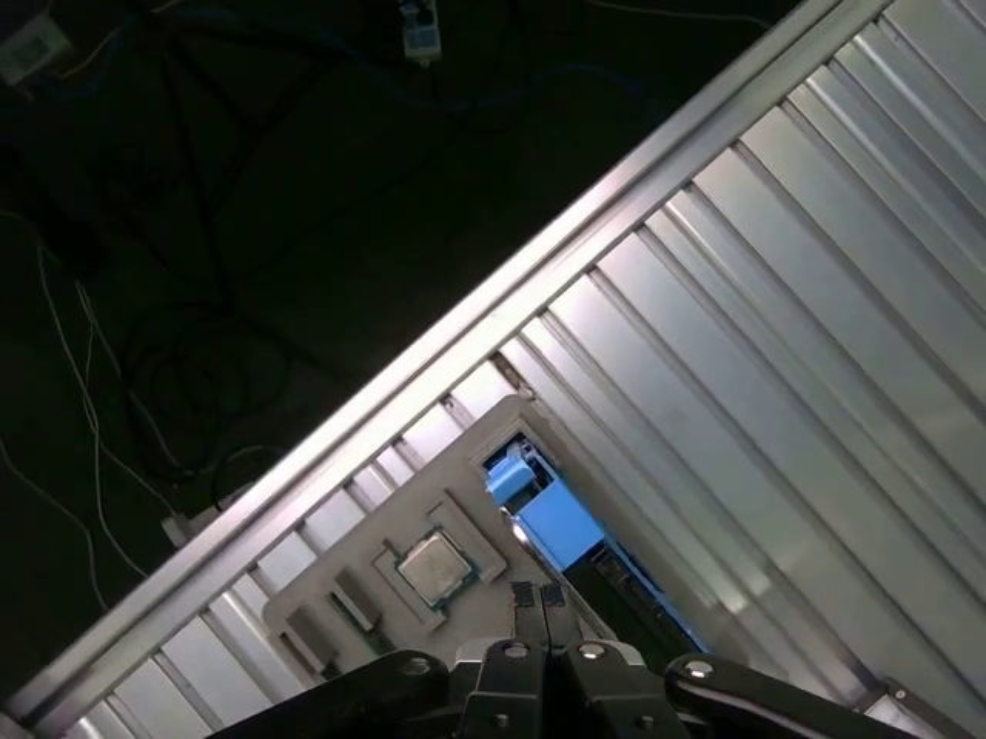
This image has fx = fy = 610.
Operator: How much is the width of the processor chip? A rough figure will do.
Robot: 3 centimetres
